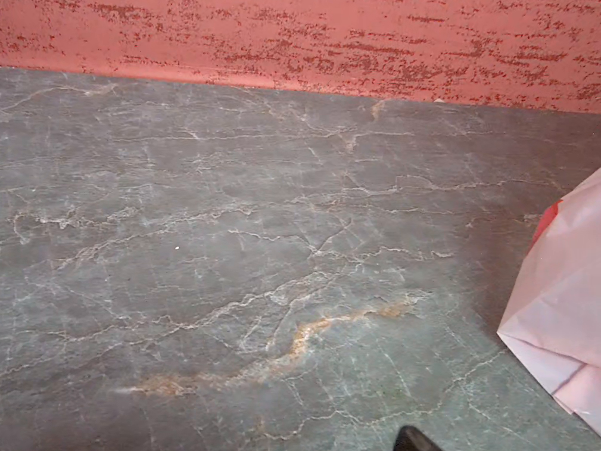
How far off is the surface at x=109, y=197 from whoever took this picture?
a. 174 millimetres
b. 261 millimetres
b
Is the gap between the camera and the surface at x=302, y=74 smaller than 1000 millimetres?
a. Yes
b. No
a
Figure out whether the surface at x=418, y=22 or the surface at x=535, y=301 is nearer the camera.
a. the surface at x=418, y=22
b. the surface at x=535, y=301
b
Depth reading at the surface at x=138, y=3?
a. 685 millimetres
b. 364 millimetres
b
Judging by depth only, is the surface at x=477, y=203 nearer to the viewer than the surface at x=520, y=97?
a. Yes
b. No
a
